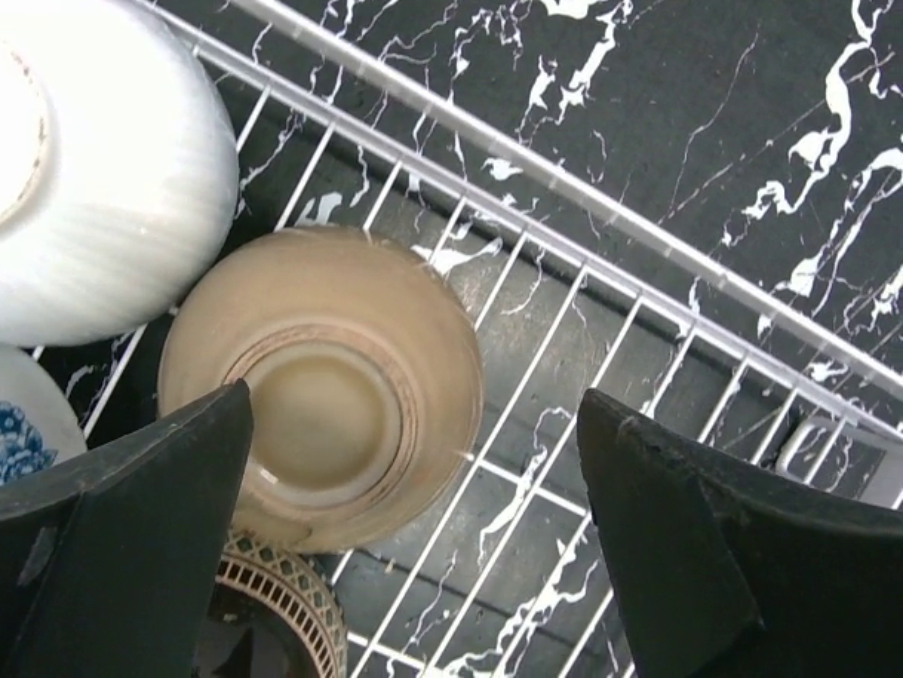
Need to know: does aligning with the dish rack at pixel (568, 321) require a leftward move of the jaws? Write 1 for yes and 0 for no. 0
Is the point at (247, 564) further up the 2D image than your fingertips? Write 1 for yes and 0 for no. 0
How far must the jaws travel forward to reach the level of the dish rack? 9.3 centimeters
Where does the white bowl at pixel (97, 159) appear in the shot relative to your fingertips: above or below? above
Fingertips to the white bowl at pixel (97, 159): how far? 10.1 centimeters
